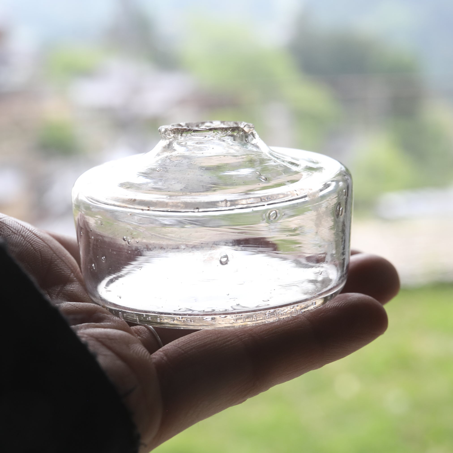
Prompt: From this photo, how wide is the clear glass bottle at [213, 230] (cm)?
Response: around 8.0 cm

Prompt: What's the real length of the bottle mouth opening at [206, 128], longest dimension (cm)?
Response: around 3.0 cm

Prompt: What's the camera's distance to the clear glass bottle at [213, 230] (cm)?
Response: around 23.1 cm

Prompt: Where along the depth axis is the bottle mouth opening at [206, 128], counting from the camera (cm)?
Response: around 25.6 cm

